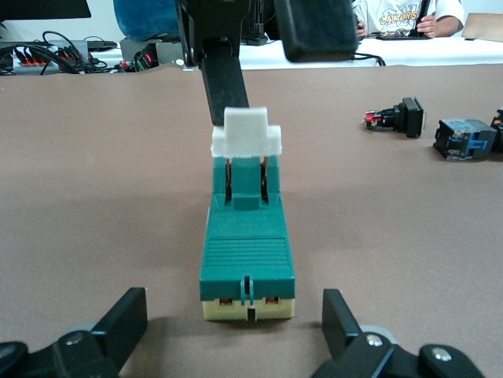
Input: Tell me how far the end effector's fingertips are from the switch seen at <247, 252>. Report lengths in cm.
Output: 3.8
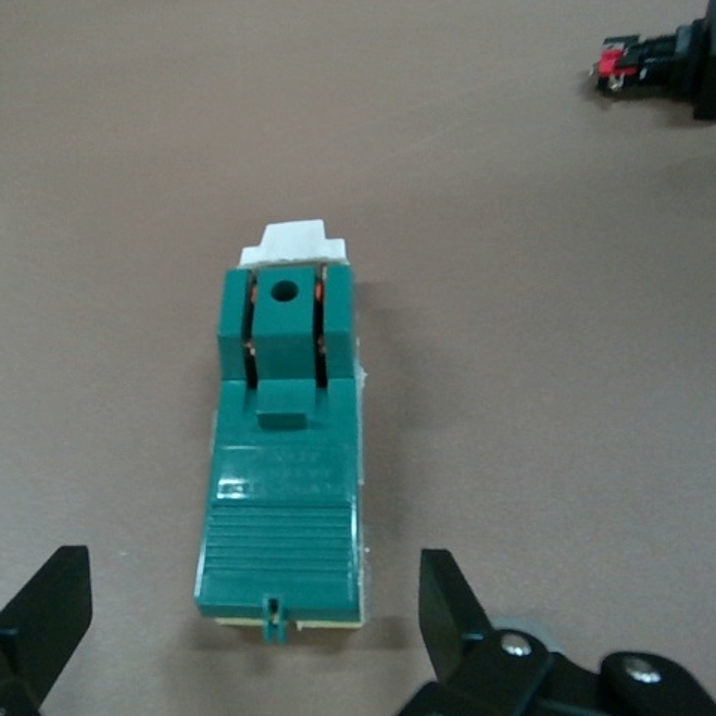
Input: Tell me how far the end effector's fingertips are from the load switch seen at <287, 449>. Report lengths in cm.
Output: 3.9
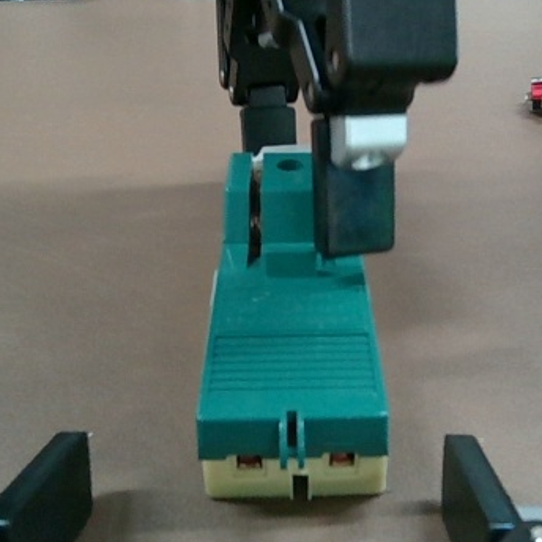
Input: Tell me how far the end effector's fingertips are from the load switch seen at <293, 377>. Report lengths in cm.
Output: 3.8
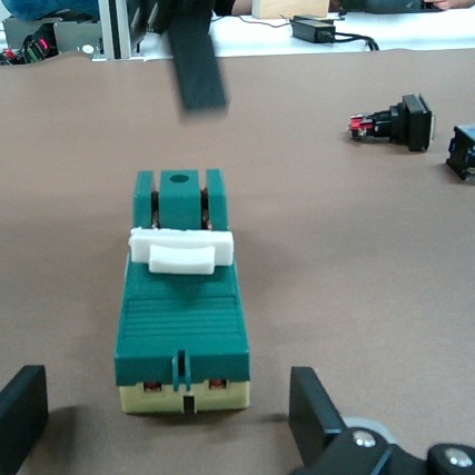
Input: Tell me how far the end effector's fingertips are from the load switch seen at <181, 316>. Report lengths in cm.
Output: 3.8
